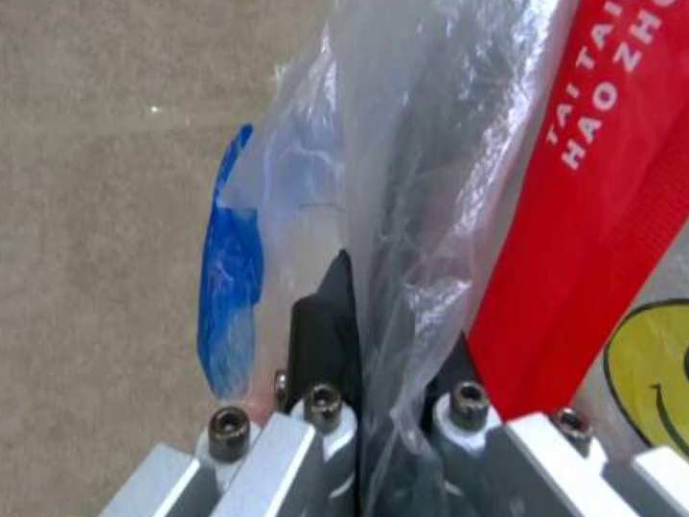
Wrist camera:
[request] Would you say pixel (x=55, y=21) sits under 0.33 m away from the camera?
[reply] No
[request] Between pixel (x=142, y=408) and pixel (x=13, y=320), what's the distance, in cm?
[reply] 14.8 cm
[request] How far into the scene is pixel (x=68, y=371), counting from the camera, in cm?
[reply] 47.0 cm
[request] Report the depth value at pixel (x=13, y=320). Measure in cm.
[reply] 46.7 cm
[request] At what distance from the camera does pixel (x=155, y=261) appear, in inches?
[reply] 22.1 in
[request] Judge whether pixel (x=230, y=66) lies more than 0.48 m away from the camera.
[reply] Yes
